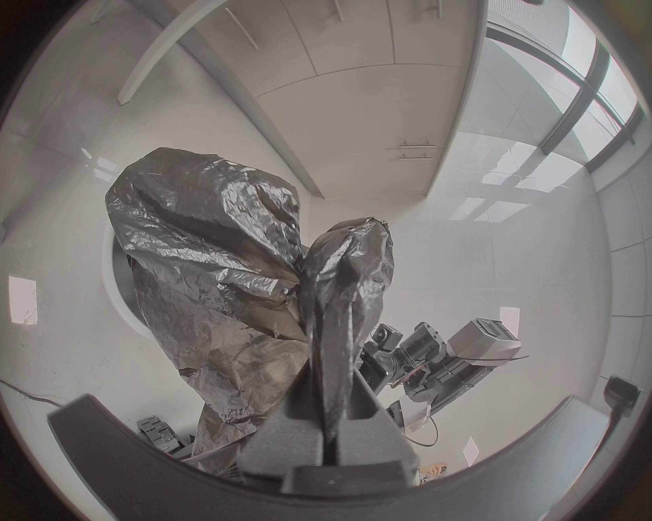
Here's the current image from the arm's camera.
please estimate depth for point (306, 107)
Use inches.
18.7 inches.
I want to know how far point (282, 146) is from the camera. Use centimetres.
74.6 centimetres.
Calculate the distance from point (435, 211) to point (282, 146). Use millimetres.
939 millimetres.
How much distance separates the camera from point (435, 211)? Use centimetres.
95.1 centimetres.
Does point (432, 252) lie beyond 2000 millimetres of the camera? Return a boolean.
False
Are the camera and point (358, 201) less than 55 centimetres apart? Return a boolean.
False
